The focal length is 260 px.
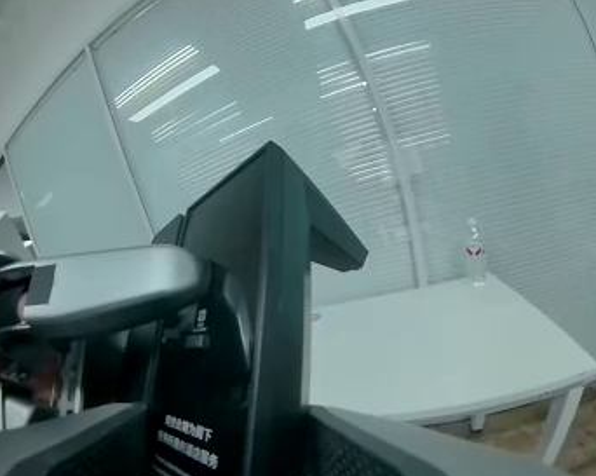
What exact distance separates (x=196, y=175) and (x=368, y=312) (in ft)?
2.991

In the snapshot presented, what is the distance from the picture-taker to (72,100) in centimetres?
108.9

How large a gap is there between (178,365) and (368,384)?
0.660m

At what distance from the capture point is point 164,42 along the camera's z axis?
0.988m

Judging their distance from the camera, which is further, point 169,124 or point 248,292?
point 169,124

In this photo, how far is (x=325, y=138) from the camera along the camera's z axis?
102.0cm

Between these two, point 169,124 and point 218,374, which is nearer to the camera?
point 218,374

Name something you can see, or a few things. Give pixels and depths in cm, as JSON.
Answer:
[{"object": "table", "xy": [443, 347], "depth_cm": 68.3}]

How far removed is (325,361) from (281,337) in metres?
0.746

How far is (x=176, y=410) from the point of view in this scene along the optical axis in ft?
0.302

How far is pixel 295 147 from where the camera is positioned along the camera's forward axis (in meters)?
1.038

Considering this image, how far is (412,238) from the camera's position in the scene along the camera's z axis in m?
1.011

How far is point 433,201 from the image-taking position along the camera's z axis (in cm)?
100.4

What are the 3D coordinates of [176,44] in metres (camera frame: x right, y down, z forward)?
(-0.481, -0.887, 0.987)

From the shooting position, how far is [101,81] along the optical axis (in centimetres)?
104.8

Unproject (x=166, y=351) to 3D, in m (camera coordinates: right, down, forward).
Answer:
(-0.062, 0.054, 0.108)

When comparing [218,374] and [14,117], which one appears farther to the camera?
[14,117]

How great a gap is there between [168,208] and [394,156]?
97.8 centimetres
